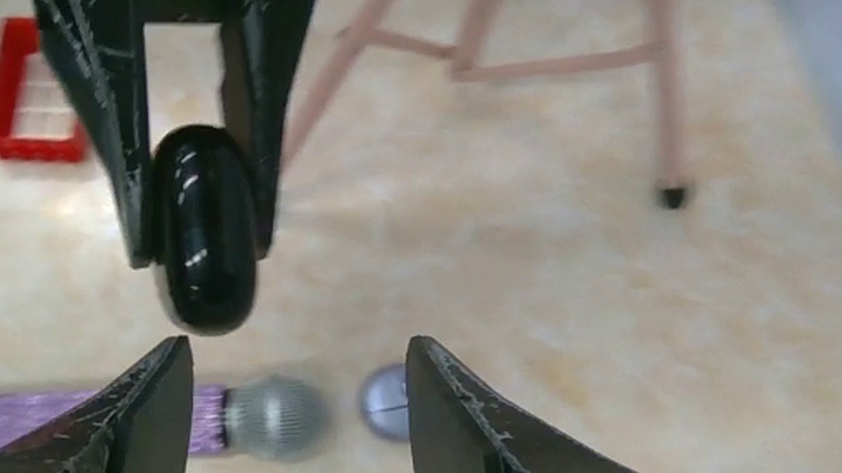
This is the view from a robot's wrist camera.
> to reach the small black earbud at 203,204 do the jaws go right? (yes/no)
no
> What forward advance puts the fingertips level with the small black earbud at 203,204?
4 cm
